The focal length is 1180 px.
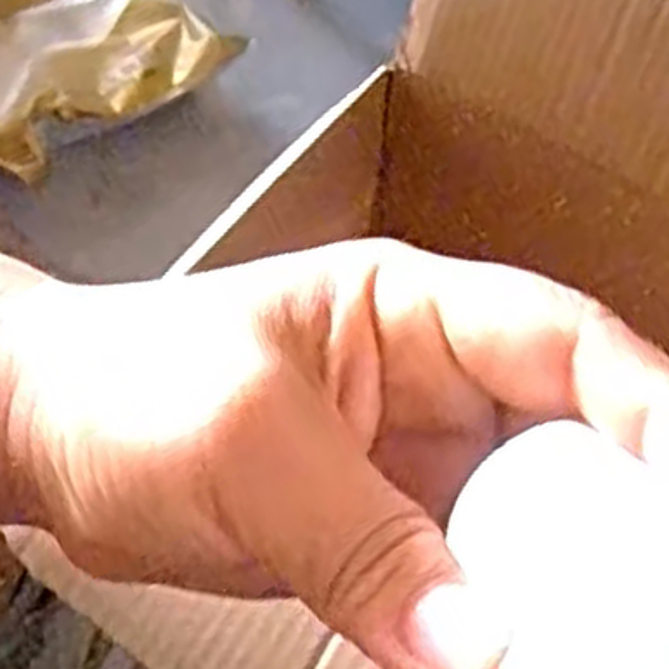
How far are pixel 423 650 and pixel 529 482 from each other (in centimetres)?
3.0

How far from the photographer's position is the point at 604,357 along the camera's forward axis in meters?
0.192

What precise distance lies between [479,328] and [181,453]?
0.053 meters

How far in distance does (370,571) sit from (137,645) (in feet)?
0.971

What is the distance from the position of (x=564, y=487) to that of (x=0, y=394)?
9.9cm

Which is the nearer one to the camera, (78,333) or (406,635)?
(406,635)

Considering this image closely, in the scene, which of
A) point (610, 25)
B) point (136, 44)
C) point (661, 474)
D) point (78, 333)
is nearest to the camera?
point (661, 474)

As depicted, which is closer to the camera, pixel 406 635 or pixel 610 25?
pixel 406 635

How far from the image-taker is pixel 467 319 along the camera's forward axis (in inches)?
8.03

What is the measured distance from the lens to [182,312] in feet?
0.697

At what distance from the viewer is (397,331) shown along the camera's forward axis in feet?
0.675

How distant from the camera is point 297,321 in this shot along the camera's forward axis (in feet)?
0.678

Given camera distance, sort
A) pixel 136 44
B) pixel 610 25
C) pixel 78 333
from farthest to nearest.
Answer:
pixel 136 44 → pixel 610 25 → pixel 78 333

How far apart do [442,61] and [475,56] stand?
0.66 inches

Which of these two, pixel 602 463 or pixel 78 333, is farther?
pixel 78 333

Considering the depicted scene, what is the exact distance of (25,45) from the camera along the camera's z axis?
0.954m

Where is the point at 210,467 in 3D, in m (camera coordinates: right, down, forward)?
(-0.020, 0.021, 0.190)

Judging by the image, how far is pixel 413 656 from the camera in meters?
0.188

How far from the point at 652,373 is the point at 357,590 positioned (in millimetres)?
56

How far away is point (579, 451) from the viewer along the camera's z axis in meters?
0.191

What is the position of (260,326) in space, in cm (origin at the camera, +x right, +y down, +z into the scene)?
(-1.3, -0.1, 20.4)

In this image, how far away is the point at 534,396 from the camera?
19.7cm

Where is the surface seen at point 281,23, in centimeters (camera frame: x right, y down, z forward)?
(-5.6, -33.7, 125.7)
